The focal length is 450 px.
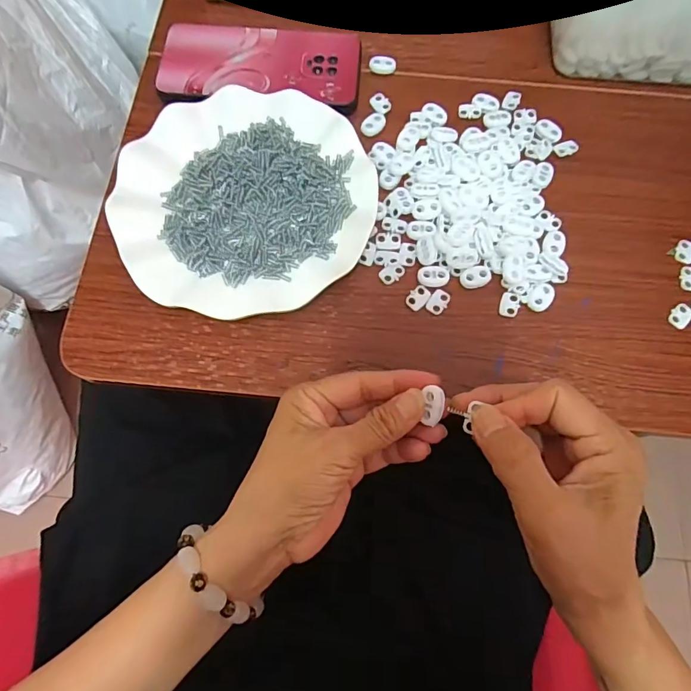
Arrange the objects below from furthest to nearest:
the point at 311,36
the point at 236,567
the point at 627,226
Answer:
1. the point at 311,36
2. the point at 627,226
3. the point at 236,567

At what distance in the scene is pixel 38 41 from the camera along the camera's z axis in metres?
0.53

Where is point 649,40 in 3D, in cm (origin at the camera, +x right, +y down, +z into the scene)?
(24.0, -24.1, 35.8)

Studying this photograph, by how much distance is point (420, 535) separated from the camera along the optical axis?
398 millimetres

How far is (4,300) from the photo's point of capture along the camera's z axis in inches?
25.27

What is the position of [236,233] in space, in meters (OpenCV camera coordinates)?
(-0.080, -0.082, 0.331)

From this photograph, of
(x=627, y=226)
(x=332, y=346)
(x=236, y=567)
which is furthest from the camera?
(x=627, y=226)

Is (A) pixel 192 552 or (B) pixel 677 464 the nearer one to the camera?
(A) pixel 192 552

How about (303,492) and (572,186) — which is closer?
(303,492)

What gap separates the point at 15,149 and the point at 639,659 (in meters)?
0.71

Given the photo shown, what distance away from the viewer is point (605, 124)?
0.37 meters

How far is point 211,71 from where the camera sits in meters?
0.38

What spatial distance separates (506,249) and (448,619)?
0.30 m

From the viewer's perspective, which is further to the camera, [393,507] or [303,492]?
[393,507]

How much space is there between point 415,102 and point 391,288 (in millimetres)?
170

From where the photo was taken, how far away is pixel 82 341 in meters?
0.31

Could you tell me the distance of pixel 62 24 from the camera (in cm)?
55.8

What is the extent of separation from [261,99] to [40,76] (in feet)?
1.19

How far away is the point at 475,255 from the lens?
1.068ft

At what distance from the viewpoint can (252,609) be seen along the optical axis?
241 millimetres

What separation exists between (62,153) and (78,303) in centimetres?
36.5

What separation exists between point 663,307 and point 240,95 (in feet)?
1.17

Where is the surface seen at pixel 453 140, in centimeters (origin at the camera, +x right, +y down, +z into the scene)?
(8.6, -16.4, 36.1)
